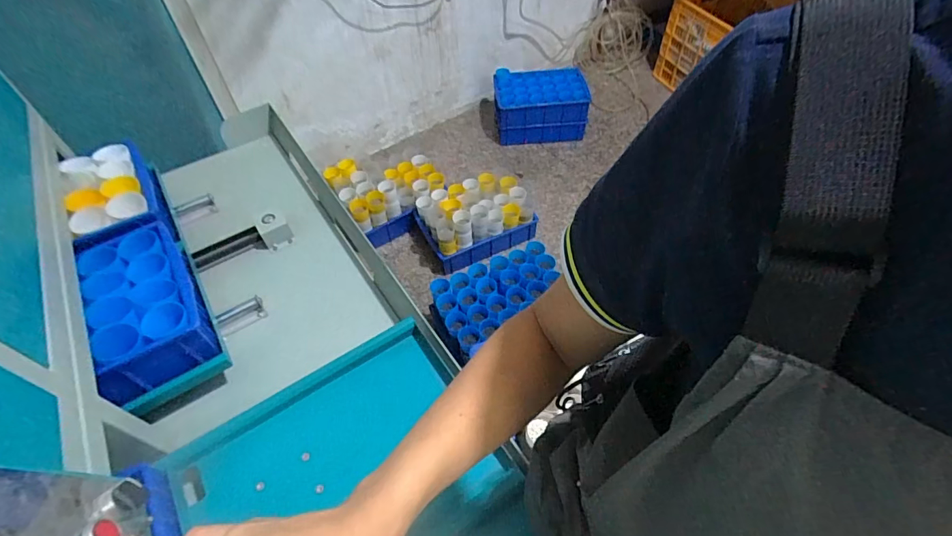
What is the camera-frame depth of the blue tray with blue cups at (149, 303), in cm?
75.0
